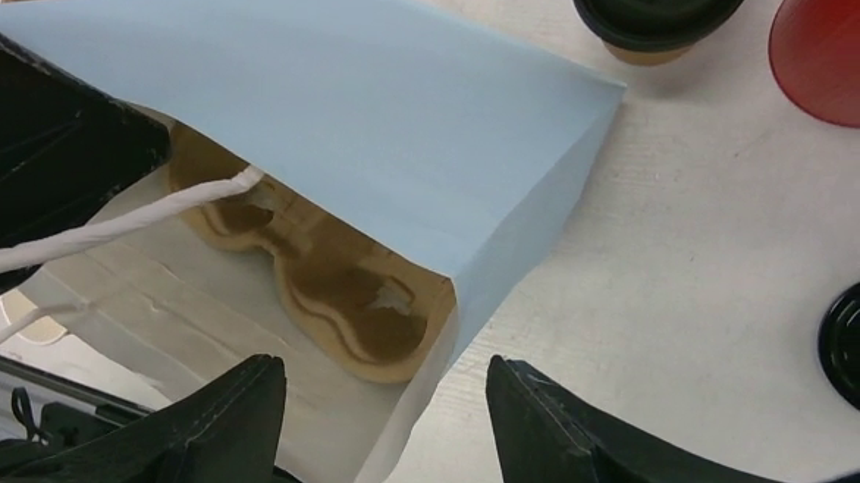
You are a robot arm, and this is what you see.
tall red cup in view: 1
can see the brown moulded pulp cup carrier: 1
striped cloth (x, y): Not in the image
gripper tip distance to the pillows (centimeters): No pillows visible
